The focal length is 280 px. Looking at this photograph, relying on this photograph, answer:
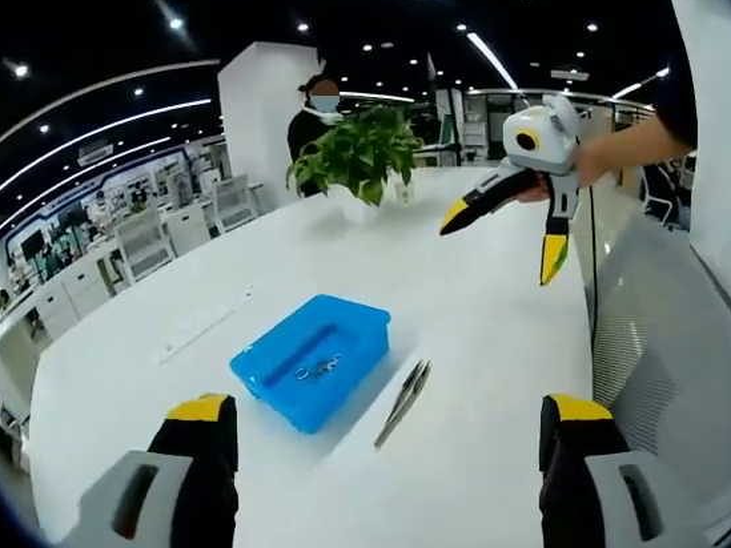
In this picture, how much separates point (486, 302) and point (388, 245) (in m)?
0.31

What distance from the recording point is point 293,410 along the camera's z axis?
0.22 metres

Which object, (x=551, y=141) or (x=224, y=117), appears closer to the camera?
(x=551, y=141)

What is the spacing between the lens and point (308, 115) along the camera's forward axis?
4.994 feet

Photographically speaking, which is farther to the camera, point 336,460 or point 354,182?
point 354,182

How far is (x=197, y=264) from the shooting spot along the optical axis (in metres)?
0.78

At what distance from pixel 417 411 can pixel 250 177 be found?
3.50 metres

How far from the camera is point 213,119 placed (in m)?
4.36

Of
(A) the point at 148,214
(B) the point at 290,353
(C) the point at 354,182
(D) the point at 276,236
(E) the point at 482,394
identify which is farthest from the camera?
(A) the point at 148,214

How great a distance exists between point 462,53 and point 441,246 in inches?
195.03

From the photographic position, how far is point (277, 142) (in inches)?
113.83

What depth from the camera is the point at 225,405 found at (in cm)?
9.0

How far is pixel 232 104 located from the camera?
2879 millimetres

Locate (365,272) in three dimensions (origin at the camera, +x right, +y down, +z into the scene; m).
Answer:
(0.000, -0.004, 0.550)

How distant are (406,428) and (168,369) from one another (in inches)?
14.84

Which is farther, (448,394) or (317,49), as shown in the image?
(317,49)

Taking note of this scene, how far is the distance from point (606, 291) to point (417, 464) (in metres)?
0.37

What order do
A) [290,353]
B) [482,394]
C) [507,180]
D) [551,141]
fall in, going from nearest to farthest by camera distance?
[551,141], [482,394], [507,180], [290,353]

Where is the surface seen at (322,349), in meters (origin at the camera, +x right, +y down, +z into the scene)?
(-0.057, 0.099, 0.362)

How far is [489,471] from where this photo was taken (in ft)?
0.58

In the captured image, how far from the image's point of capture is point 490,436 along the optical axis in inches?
8.21

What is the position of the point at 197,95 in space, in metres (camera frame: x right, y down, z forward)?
(-2.928, -3.010, 3.426)

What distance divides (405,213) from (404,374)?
0.64 m
